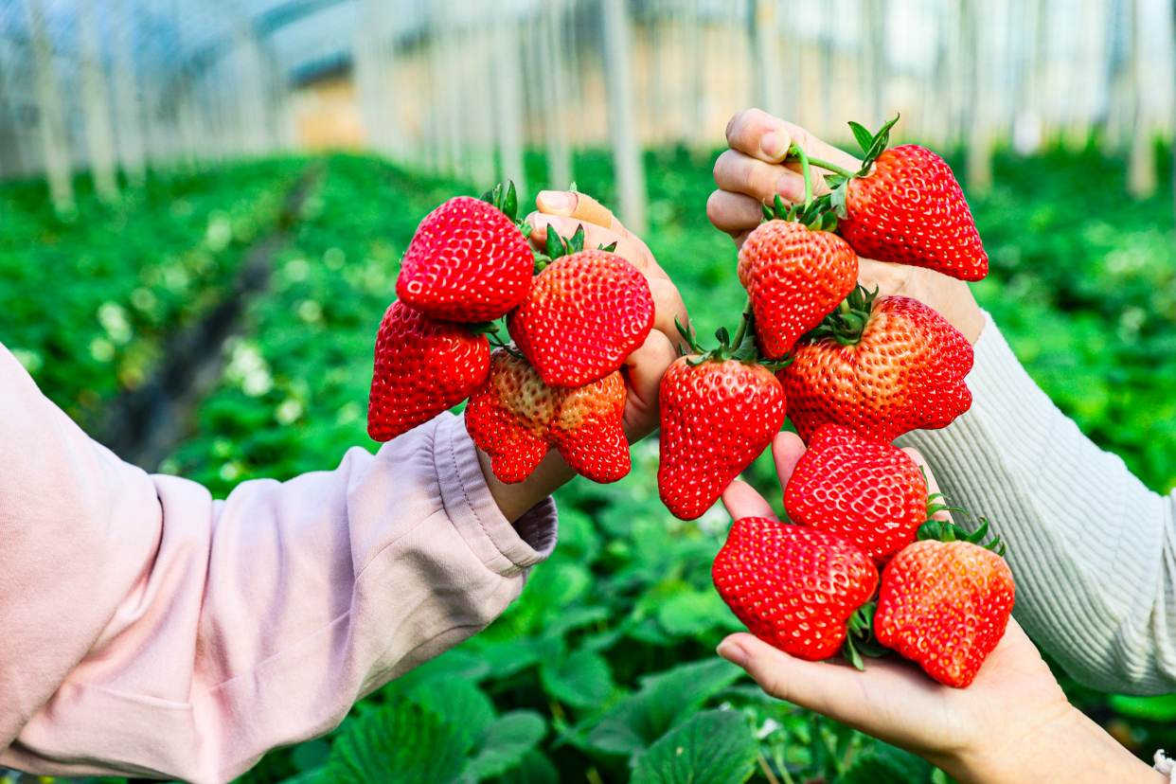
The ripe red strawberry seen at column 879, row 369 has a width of 5.7 centimetres.
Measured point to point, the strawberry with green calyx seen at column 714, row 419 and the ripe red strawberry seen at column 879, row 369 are 6.1 centimetres apart.
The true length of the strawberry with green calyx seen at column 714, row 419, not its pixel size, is 7.7 centimetres.
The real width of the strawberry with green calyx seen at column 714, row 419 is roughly 4.2 centimetres.
